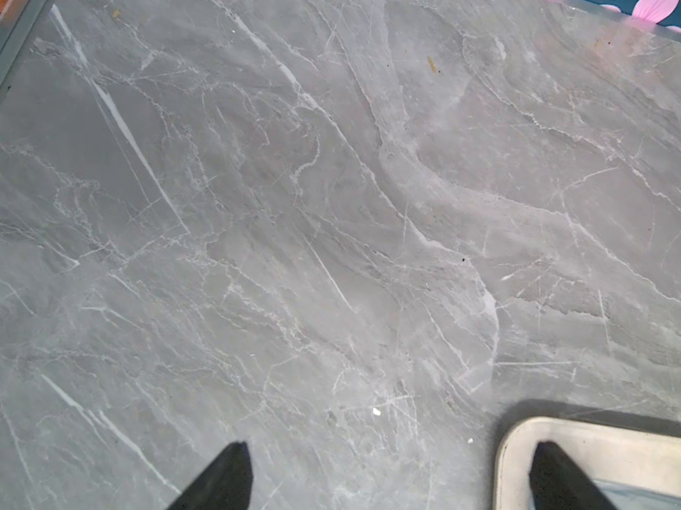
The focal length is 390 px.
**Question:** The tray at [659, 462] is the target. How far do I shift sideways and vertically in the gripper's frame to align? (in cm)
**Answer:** 20.3 right; 18.5 down

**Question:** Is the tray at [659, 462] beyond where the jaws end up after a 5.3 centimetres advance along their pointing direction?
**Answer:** yes

